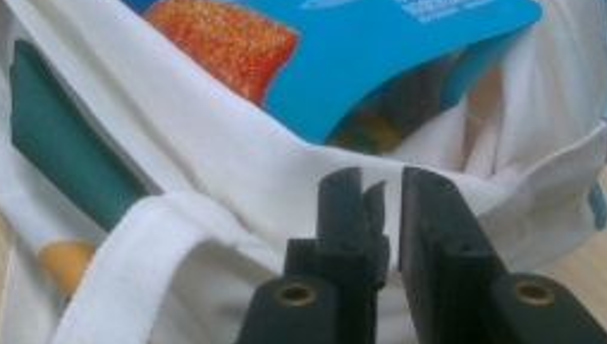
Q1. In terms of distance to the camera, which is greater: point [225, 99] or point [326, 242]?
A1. That would be point [225, 99].

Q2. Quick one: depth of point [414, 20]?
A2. The depth is 173 mm.

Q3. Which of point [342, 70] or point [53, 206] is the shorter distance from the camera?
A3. Point [342, 70] is nearer the lens.

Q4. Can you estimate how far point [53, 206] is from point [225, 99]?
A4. Just about 82 mm.

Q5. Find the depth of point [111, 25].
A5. Its depth is about 174 mm.

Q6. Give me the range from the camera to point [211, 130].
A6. It's 155 mm away.

